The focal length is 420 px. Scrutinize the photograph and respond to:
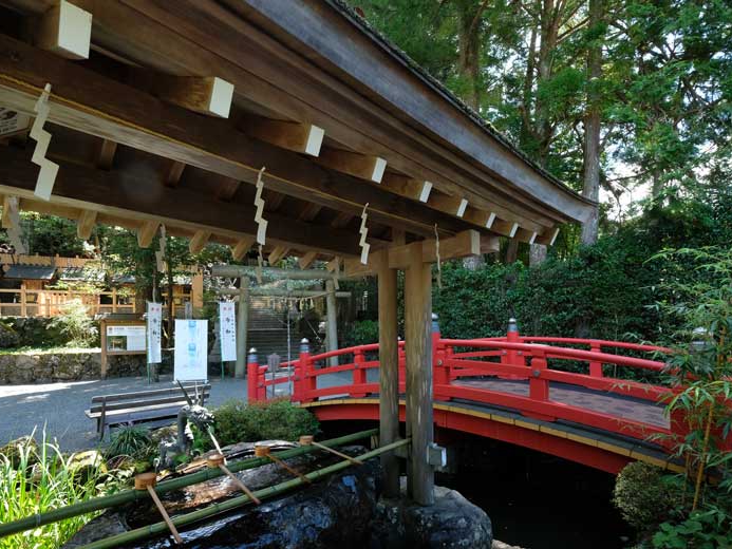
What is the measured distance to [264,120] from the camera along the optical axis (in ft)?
6.62

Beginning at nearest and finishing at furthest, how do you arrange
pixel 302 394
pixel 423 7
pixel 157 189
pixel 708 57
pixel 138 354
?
1. pixel 157 189
2. pixel 302 394
3. pixel 708 57
4. pixel 423 7
5. pixel 138 354

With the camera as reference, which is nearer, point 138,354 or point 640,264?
point 640,264

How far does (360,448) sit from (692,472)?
2.65 m

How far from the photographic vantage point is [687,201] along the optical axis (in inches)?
277

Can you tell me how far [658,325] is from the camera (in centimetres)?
744

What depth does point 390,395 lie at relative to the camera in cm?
383

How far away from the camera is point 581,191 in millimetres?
12324

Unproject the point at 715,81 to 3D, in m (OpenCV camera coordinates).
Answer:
(6.80, -3.75, 8.20)

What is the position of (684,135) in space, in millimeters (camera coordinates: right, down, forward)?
(5868, -2555, 7748)

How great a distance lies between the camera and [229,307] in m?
8.47

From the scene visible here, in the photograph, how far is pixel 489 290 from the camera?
398 inches

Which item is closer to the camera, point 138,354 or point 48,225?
point 138,354

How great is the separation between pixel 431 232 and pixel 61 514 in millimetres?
3043

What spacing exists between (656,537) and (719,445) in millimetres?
903

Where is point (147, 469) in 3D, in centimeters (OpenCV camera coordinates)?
(-279, 249, 530)

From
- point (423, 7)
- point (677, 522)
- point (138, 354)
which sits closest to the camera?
point (677, 522)

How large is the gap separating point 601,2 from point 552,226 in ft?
29.2

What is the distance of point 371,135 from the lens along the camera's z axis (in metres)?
2.03

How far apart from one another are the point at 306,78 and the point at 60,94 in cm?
86

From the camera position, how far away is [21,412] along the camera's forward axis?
9.13 metres

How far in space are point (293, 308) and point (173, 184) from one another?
1616 cm

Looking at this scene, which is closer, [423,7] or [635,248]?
[635,248]
